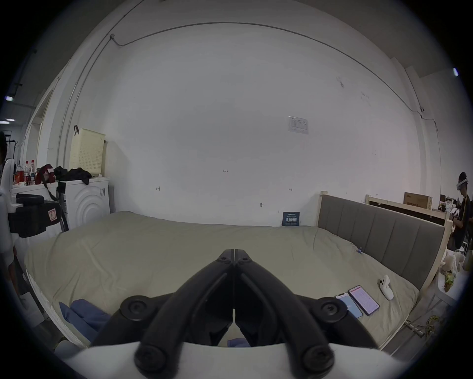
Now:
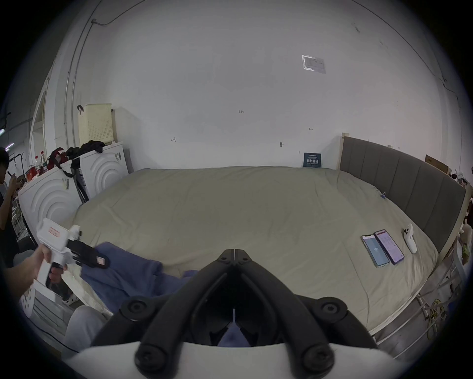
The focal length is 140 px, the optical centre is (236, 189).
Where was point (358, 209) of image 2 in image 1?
[333, 269]
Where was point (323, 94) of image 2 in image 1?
[304, 154]
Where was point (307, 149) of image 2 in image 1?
[286, 209]
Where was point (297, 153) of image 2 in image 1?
[276, 213]
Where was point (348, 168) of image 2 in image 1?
[326, 225]
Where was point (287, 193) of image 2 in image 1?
[264, 258]
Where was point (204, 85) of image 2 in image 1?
[193, 140]
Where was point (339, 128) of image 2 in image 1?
[317, 186]
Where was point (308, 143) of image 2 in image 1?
[288, 203]
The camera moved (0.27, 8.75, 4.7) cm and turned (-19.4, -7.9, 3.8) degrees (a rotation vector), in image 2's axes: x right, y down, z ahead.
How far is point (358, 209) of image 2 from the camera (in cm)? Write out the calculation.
Same point in image 1: (333, 269)
Lens distortion: too large to triangulate
Depth by eye ≈ 47.8 cm
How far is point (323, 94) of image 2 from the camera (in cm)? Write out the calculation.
Same point in image 1: (304, 154)
Lens distortion: too large to triangulate
Depth by eye ≈ 87.4 cm
